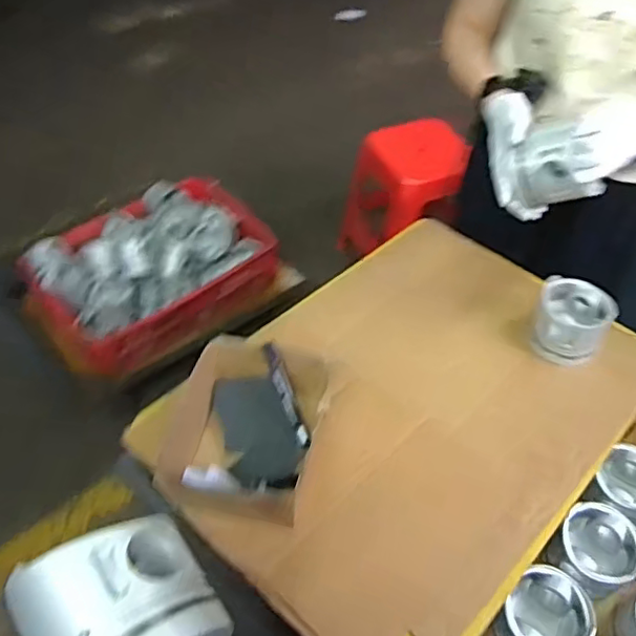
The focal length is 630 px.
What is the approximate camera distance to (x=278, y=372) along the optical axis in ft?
2.579

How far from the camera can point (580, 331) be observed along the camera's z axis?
85.8 centimetres

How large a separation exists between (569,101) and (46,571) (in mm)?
872

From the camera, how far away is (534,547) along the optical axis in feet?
2.358

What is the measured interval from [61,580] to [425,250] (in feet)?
2.768

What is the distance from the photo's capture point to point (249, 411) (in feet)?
2.746

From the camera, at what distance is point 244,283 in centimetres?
184.7

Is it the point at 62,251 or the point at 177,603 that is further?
the point at 62,251

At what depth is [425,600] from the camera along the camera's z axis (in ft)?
2.251

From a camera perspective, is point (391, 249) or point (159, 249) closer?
point (391, 249)

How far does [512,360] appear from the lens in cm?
92.5

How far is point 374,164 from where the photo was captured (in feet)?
6.275

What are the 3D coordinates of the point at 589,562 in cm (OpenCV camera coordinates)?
(33.3, 30.0, 73.9)

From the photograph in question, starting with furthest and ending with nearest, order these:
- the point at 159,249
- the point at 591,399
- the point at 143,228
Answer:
the point at 143,228 → the point at 159,249 → the point at 591,399

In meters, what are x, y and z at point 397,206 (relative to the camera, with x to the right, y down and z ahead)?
(0.225, -0.315, 1.778)

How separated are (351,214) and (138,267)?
713 mm

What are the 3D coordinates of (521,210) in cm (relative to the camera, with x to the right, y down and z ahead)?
(26.0, -13.7, 79.6)

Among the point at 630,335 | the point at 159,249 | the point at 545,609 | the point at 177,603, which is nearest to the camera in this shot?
the point at 177,603

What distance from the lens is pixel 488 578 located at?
2.303ft

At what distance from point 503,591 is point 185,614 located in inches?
18.10

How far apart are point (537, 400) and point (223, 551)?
18.54 inches

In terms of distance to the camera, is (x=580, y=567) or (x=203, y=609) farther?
(x=580, y=567)

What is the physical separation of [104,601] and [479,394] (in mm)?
636
